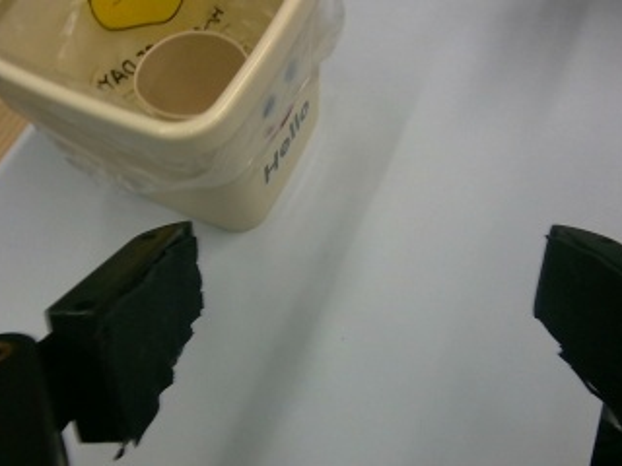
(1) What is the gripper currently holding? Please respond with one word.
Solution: Nothing
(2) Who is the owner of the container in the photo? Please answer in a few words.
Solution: The photo cannot show that.
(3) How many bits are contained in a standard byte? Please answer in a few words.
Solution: Eight bits
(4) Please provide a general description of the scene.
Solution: A cream-coloured container lined with clear plastic stands on a white surface at the upper left, with a paper-like cup inside it. Two dark gripper fingers with ragged edges extend into view from the left and right sides. The surface between the fingers is empty.
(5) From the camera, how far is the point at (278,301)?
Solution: Approx. 31 centimeters.
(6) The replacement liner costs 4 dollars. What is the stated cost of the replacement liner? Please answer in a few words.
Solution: 4 dollars
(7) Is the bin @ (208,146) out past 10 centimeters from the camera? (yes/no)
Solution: Yes.
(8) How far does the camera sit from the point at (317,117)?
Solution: Approx. 36 centimeters.
